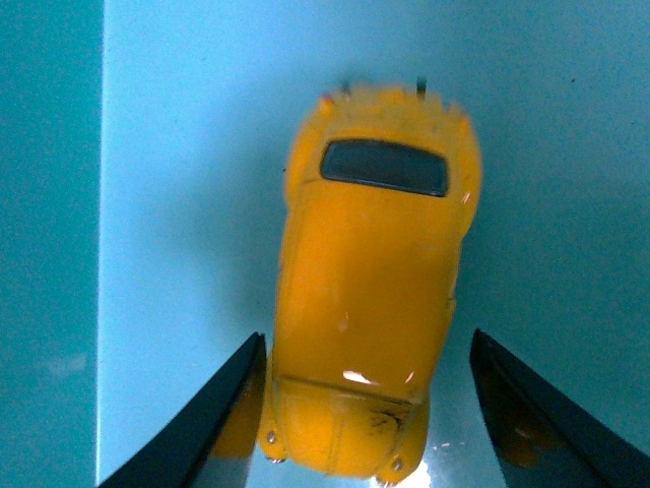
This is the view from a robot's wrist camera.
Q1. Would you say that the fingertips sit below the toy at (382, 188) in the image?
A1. Yes.

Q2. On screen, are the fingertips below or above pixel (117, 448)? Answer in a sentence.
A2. In the picture, the fingertips are above pixel (117, 448).

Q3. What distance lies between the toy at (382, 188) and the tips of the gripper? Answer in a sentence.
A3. From the fingertips, the distance to the toy at (382, 188) comes to 3.8 centimetres.

